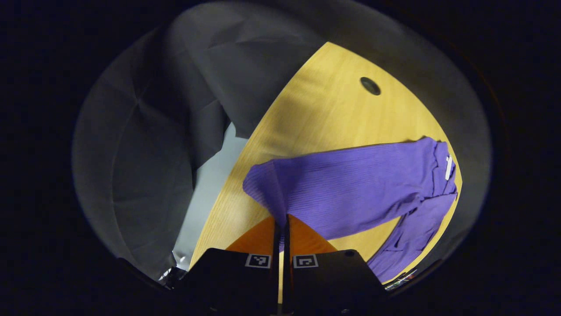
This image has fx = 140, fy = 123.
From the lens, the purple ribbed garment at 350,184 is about 170 millimeters away.
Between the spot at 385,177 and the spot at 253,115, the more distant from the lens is the spot at 253,115.
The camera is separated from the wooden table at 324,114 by 174 millimeters.
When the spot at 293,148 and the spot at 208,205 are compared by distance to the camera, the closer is the spot at 293,148.
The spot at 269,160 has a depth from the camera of 159 millimeters.
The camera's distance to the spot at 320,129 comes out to 171 millimeters.
